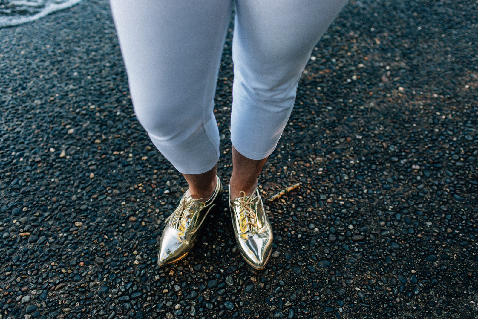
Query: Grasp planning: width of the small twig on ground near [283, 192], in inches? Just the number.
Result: 0.4
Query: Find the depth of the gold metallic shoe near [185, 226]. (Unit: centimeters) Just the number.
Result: 74.8
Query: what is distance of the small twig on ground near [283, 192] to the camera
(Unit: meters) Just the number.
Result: 0.874
